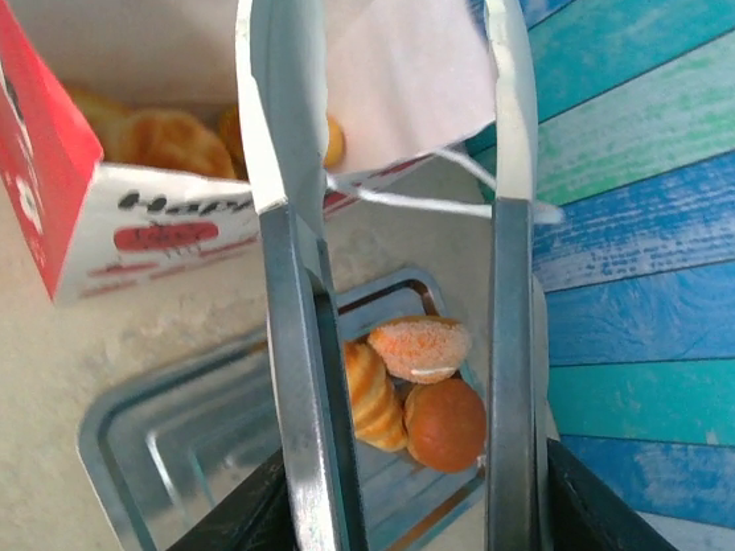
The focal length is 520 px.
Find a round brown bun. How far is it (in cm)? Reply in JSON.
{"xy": [443, 412], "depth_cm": 50.0}
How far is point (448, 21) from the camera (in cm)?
27.9
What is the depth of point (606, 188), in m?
0.539
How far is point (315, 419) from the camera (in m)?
0.079
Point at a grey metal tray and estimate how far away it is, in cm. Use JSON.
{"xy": [172, 439], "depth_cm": 39.5}
